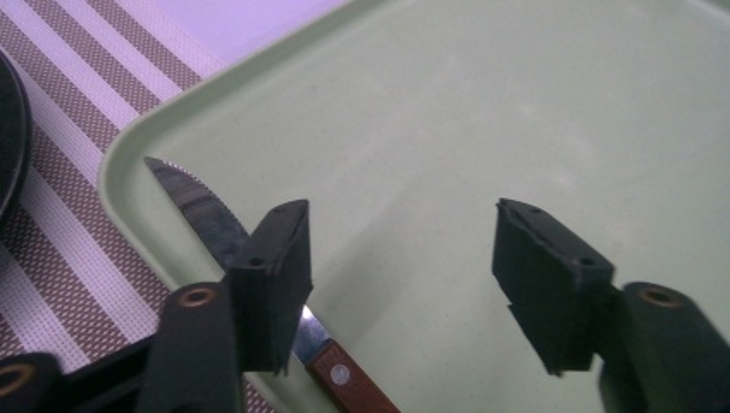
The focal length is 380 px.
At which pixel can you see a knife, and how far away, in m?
(197, 205), 0.147 m

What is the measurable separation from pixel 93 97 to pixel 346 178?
0.124 m

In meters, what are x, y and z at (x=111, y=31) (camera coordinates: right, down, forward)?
(-0.133, -0.091, 0.193)

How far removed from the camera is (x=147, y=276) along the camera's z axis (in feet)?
0.446

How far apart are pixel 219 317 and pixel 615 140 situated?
20.8cm

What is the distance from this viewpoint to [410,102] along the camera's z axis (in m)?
0.188

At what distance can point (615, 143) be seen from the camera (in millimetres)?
191

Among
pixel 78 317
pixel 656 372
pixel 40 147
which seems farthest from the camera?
pixel 40 147

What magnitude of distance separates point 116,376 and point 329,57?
17.4 centimetres

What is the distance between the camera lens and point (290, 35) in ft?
0.616

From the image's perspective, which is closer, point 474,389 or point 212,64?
point 474,389

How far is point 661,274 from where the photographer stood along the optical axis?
0.158 metres

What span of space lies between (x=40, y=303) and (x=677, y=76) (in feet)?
1.096

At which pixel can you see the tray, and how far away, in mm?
(482, 112), 190 mm

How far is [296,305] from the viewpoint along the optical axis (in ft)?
0.284

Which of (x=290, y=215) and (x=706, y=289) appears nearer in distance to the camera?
(x=290, y=215)

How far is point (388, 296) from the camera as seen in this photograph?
0.140 m

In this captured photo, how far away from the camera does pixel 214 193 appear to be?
0.498 feet

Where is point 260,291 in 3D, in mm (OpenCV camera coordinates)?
(-20, 16, 70)
